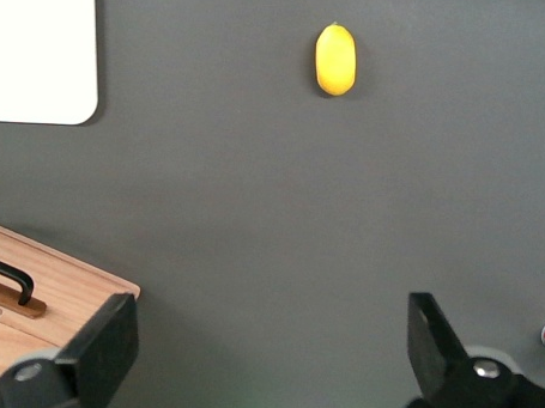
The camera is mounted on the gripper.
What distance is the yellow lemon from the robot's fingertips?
16.5 in
